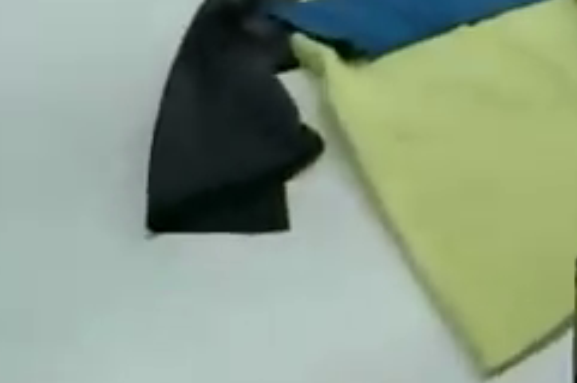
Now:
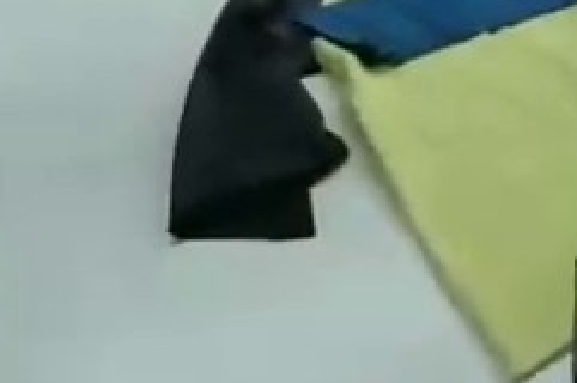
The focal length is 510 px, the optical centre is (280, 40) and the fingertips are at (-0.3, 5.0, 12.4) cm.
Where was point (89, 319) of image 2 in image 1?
[73, 315]
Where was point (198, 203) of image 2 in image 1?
[175, 197]
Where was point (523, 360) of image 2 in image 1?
[497, 352]
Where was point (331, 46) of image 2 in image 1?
[309, 41]
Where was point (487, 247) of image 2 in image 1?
[463, 239]
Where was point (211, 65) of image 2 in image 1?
[189, 62]
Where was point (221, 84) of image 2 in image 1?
[198, 81]
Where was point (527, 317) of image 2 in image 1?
[503, 309]
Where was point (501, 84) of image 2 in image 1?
[479, 77]
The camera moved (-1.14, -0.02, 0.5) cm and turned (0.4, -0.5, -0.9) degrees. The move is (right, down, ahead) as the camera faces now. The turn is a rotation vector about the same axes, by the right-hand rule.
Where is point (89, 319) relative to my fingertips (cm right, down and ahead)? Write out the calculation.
Match in image 1: (73, 315)
Lens distortion: too large to triangulate
Depth by eye ≈ 20.0 cm
Right of the camera ≈ -8.9 cm
Down from the camera ≈ 13.0 cm
From the fingertips = (right, down, depth) - fingertips = (-8.9, 13.0, 20.0) - (-0.3, 5.0, 12.4) = (-8.6, 8.0, 7.6) cm
Would the fingertips close on that exact spot? no
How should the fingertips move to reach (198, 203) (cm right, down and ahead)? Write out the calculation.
Match in image 1: (175, 197)
Lens distortion: small
With the camera's turn undone = (175, 197) rotated by (-0.4, 0.5, 0.9) degrees = (177, 199)
Parallax in x = 177 - 198 = -21 px
Pixels from centre = 177 - 280 = -103 px
Depth = (focal length · move right - pixels from centre · move ahead) / parallax = (510 · (-1.14) - (-103) · 0.5) / (-21) = (-581.4 - (-51.5)) / (-21) = -529.9 / (-21) = 25.2 cm
Right of the camera ≈ -4.2 cm
Down from the camera ≈ 8.4 cm
From the fingertips = (right, down, depth) - fingertips = (-4.2, 8.4, 25.2) - (-0.3, 5.0, 12.4) = (-3.9, 3.4, 12.8) cm
Would the fingertips close on that exact spot? no
